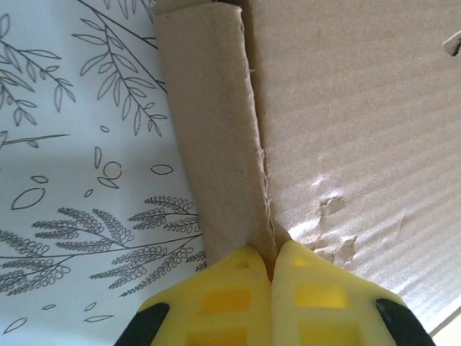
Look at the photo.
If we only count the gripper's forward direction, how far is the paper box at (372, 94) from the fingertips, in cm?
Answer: 2.7 centimeters
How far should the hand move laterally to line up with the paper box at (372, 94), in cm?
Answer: Right: 3.1 centimeters
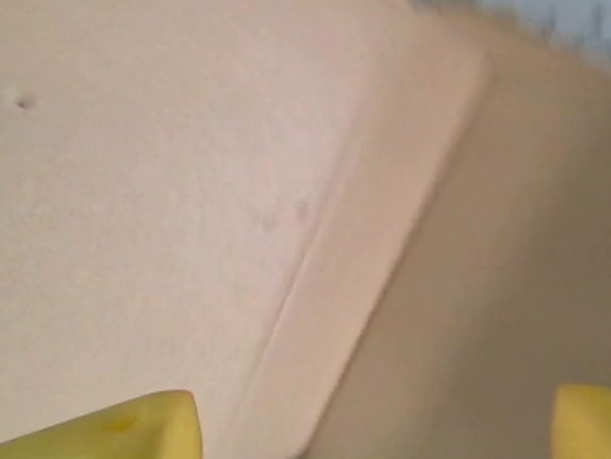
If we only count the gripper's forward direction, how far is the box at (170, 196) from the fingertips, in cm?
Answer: 16.0 centimeters
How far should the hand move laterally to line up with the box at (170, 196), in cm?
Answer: Left: 8.0 centimeters
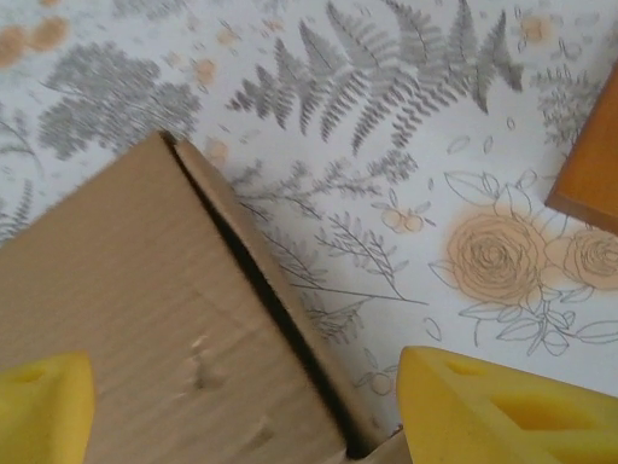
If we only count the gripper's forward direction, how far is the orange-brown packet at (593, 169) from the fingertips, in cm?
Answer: 11.2 centimeters
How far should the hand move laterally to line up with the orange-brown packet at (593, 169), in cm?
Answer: Right: 14.9 centimeters
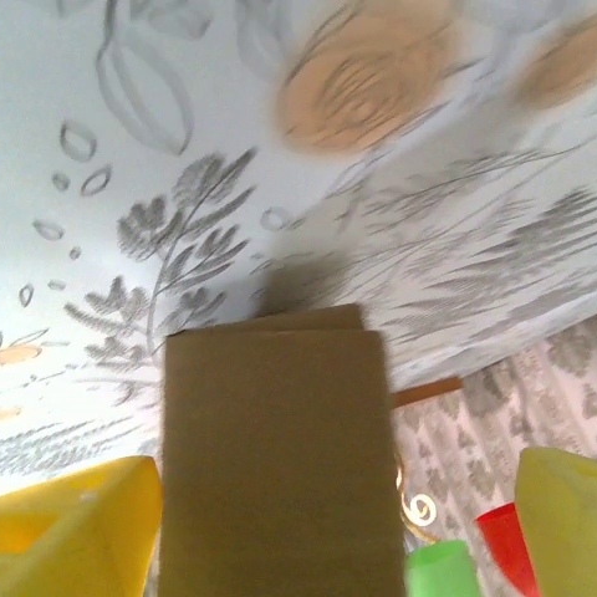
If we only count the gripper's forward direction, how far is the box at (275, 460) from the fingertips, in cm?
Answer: 1.0 centimeters
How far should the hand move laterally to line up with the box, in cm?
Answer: Left: 1.3 centimeters
